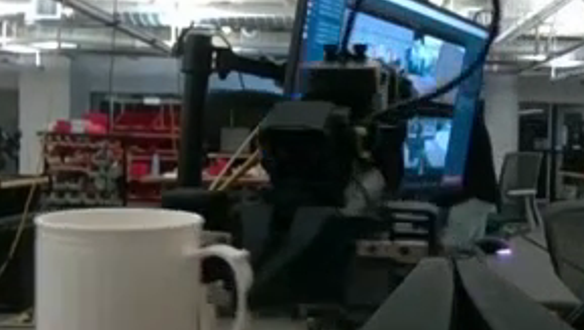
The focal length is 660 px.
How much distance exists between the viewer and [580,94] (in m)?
4.762

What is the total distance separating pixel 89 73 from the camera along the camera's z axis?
16.794 ft

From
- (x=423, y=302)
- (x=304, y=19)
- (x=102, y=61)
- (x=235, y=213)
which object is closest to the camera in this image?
(x=423, y=302)

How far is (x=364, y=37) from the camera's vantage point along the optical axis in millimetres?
1186

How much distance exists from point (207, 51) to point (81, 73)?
414.7 centimetres

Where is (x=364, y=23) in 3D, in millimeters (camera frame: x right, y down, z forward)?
(134, -256, 1181)

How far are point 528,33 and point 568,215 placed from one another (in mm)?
2722

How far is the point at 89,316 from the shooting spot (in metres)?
0.335

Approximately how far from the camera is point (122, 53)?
506.1 centimetres

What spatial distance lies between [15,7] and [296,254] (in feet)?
17.022

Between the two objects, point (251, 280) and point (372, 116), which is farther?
point (372, 116)

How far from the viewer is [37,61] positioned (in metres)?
5.148

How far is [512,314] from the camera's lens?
0.258ft

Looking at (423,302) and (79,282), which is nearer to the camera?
(423,302)

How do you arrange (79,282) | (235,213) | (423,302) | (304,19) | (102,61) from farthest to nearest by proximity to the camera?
(102,61) → (304,19) → (235,213) → (79,282) → (423,302)

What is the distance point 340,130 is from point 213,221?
94 mm

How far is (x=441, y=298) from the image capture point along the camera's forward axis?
0.086 m

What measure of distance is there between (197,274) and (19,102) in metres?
5.259

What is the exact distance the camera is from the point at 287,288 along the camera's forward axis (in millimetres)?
366

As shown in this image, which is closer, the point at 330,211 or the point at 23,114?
the point at 330,211

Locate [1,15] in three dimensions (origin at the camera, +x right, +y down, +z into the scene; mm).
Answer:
(-2045, -1066, 5033)

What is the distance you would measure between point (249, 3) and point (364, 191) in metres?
4.747

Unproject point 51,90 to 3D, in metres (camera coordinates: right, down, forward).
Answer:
(-1.754, -0.553, 5.179)
